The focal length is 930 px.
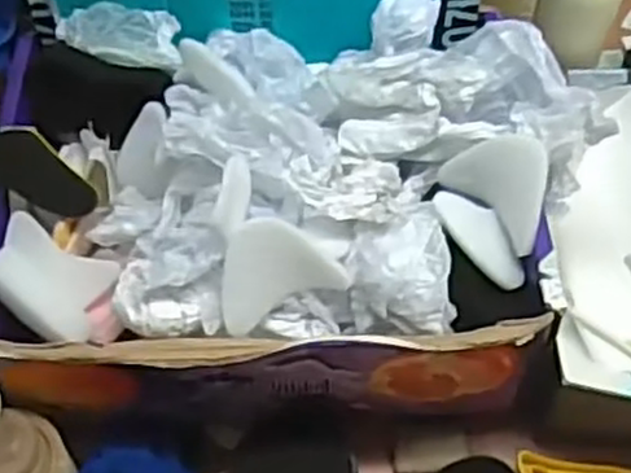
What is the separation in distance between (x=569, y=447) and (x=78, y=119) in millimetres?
473

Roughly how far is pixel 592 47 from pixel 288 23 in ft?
0.841

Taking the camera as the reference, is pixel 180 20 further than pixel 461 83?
Yes

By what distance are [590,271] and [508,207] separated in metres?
0.175

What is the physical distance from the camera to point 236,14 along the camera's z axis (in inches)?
29.43

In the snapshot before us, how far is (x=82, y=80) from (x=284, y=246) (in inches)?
10.46

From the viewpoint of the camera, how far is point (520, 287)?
2.079ft

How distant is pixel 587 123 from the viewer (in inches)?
25.37

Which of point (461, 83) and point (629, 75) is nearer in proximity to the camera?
point (461, 83)

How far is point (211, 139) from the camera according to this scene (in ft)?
2.079

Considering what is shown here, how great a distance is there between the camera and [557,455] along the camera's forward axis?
710 millimetres

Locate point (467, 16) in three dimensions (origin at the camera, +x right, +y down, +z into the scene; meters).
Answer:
(0.122, -0.177, 0.761)

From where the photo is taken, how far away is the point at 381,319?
2.031ft

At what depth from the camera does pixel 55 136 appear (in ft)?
2.548

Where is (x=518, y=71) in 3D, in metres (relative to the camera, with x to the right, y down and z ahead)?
(0.145, -0.117, 0.673)

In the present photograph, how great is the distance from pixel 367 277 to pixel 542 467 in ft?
0.666

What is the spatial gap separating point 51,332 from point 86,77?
0.240 m

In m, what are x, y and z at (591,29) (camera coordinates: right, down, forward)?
(0.226, -0.170, 0.776)

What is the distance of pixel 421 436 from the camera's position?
716 mm

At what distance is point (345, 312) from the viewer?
0.644m
